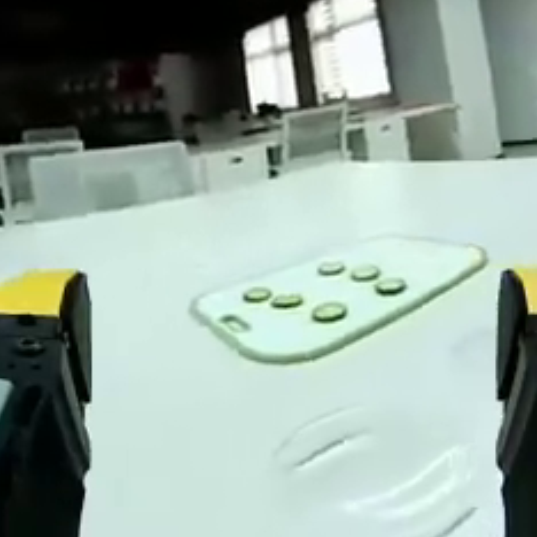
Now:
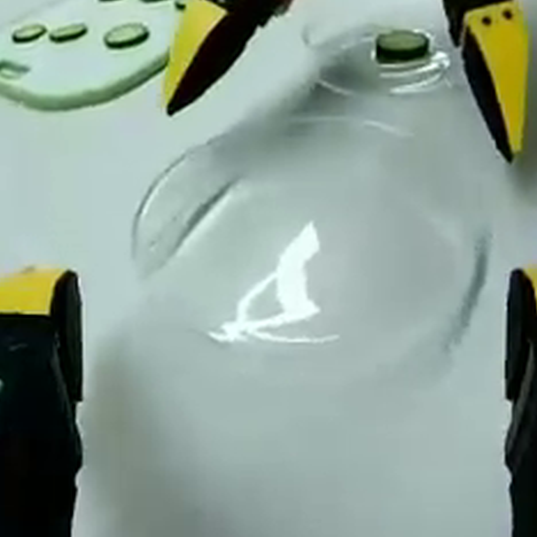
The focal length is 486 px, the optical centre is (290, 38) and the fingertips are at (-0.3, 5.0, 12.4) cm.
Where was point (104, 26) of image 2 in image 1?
[315, 300]
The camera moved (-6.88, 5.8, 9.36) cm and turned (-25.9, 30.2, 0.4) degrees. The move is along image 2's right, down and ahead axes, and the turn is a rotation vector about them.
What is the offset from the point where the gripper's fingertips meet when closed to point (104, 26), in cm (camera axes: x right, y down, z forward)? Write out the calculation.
Same point in image 1: (315, 300)
Lens distortion: too large to triangulate
Estimated depth ≈ 34.7 cm
Right of the camera ≈ -14.0 cm
Down from the camera ≈ -0.9 cm
Offset = (right, down, depth) - fingertips = (-14.0, -0.9, 34.7) - (-0.3, 5.0, 12.4) = (-13.7, -5.9, 22.3) cm
Would closing now pinch that exact spot? no
